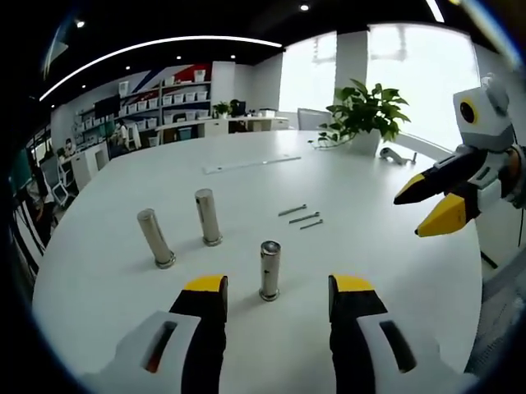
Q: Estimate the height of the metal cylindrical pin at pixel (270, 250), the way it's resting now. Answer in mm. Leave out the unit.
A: 63
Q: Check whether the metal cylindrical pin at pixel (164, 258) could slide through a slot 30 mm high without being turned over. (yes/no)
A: no
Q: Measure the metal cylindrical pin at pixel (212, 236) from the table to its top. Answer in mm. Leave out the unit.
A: 65
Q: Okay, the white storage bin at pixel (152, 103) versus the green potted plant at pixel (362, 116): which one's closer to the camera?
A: green potted plant
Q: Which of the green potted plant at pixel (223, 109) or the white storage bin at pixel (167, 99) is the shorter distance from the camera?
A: green potted plant
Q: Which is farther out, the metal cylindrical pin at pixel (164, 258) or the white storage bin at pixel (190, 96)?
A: white storage bin
